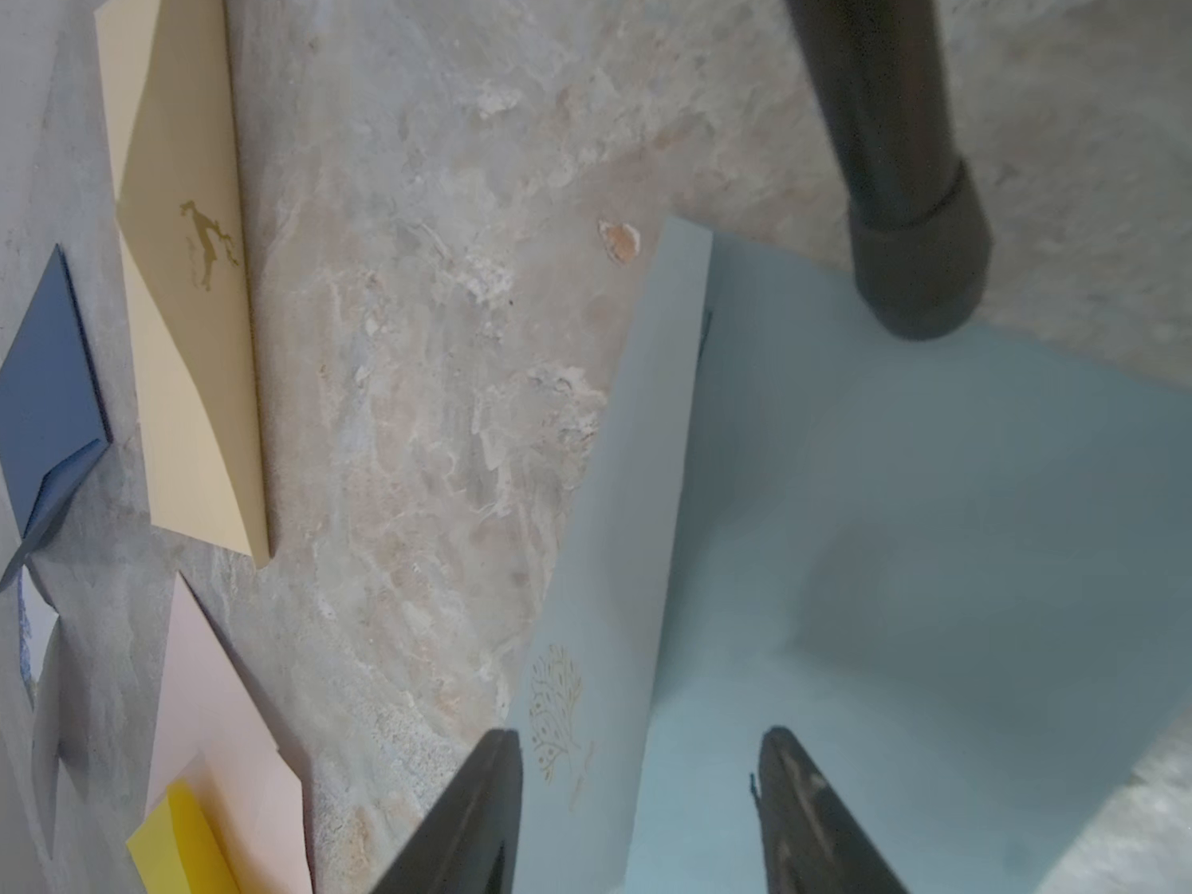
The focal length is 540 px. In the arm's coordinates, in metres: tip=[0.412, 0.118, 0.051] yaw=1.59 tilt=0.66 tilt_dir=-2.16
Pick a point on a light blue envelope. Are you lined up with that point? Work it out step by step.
Light blue envelope: at (1010, 533)
Going straight down, the gripper lands at: (712, 669)
Gap right in the image ≈ 0.053 m
Gap up in the image ≈ 0.037 m
Image right, in the arm's axes = (cos(yaw), sin(yaw)) = (cos(1.59), sin(1.59)) = (-0.019, 1.000)
Image up, in the arm's axes = (-sin(yaw), cos(yaw)) = (-1.000, -0.019)
Move = gap right * image right + gap up * image up = 0.053 * (-0.019, 1.000) + 0.037 * (-1.000, -0.019) = (-0.038, 0.052) m
New position = tip + move = (0.412, 0.118) + (-0.038, 0.052) = (0.374, 0.170) m
Distance to move = sqrt((-0.038)^2 + 0.052^2) = 0.064 m
Lined up (within 0.02 m)? 0.064 >= 0.02, so no
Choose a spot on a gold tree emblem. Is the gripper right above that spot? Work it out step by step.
Gold tree emblem: at (556, 704)
Going straight down, the gripper lands at: (712, 669)
Gap right in the image ≈ -0.043 m
Gap up in the image ≈ -0.020 m
Image right, in the arm's axes = (cos(yaw), sin(yaw)) = (cos(1.59), sin(1.59)) = (-0.019, 1.000)
Image up, in the arm's axes = (-sin(yaw), cos(yaw)) = (-1.000, -0.019)
Move = gap right * image right + gap up * image up = -0.043 * (-0.019, 1.000) + (-0.020) * (-1.000, -0.019) = (0.021, -0.043) m
New position = tip + move = (0.412, 0.118) + (0.021, -0.043) = (0.433, 0.075) m
Distance to move = sqrt(0.021^2 + (-0.043)^2) = 0.048 m
Lined up (within 0.02 m)? 0.048 >= 0.02, so no
